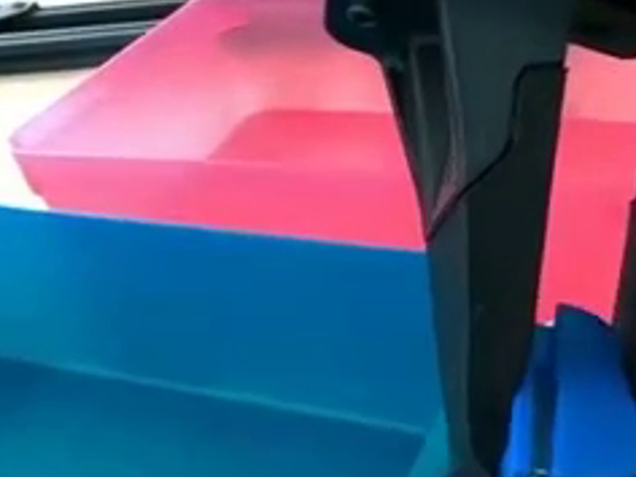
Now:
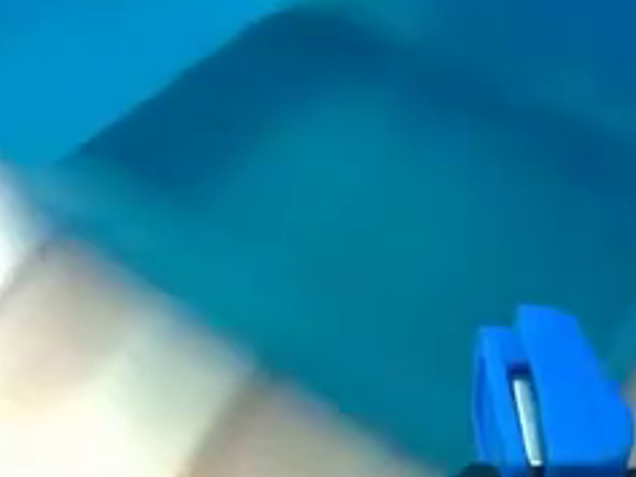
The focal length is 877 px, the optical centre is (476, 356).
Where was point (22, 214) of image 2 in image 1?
out of view
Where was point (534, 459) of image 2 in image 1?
moved
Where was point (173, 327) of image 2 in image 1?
out of view
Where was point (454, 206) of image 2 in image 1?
out of view
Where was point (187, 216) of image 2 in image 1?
out of view
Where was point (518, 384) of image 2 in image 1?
moved
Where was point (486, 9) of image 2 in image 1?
[154, 314]
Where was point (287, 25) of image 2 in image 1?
out of view
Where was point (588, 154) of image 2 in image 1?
[307, 449]
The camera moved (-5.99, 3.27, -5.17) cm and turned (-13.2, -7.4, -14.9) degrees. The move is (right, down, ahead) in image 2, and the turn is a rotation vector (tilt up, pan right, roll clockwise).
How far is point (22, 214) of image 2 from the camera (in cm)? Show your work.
Match in image 1: out of view, so can't triangulate
Estimated depth: about 31.8 cm
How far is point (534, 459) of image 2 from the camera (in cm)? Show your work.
Match in image 1: it moved, so can't triangulate
Estimated depth: about 10.1 cm
